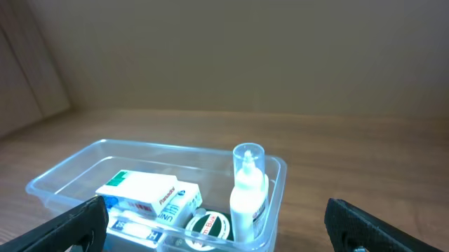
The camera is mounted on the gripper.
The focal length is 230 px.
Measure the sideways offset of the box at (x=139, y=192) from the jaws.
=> About 11.3 centimeters to the left, I think.
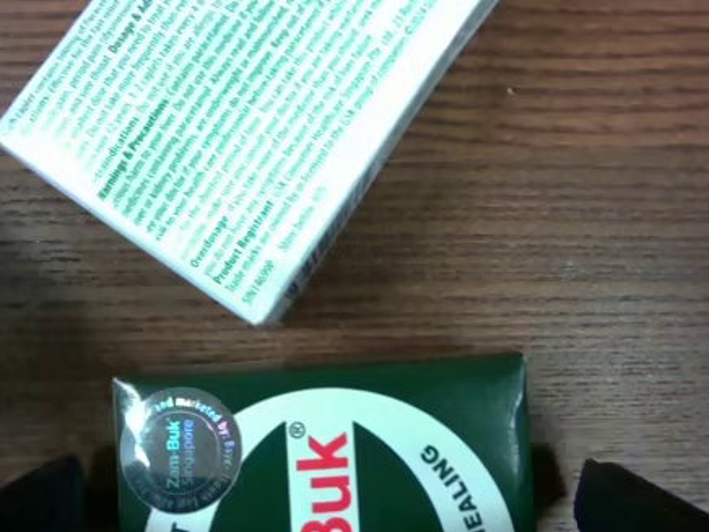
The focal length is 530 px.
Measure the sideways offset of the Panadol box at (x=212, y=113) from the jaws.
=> About 2.0 centimeters to the left, I think.
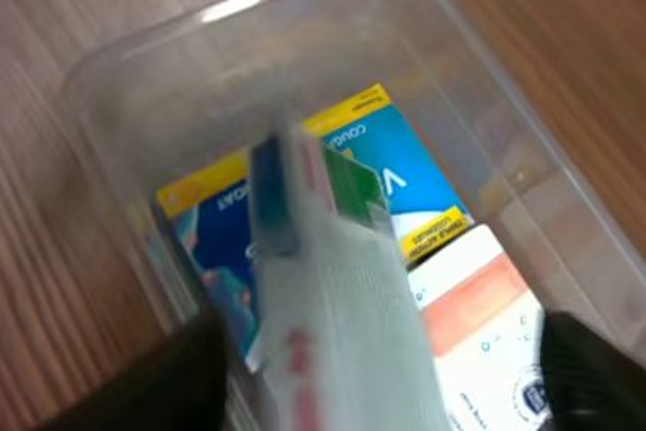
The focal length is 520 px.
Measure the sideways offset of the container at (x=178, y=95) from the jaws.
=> About 11.0 centimeters to the left, I think.
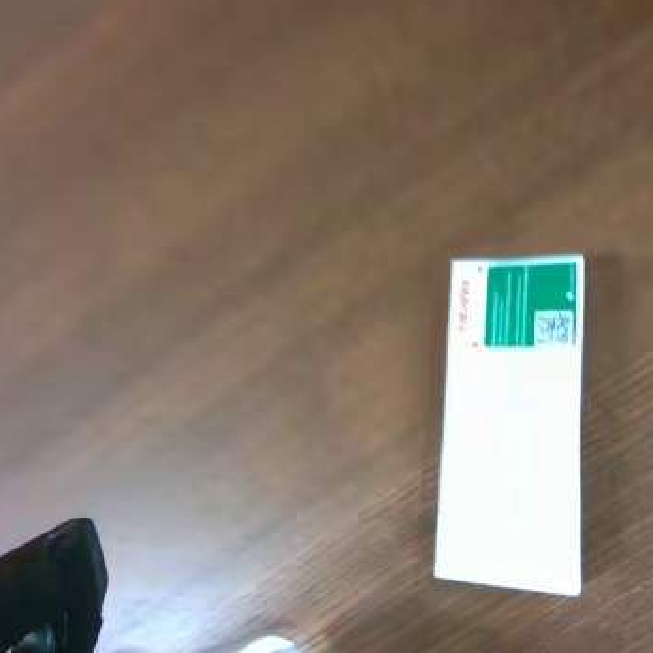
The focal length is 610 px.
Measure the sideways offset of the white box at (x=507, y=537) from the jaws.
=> About 3.3 centimeters to the right, I think.
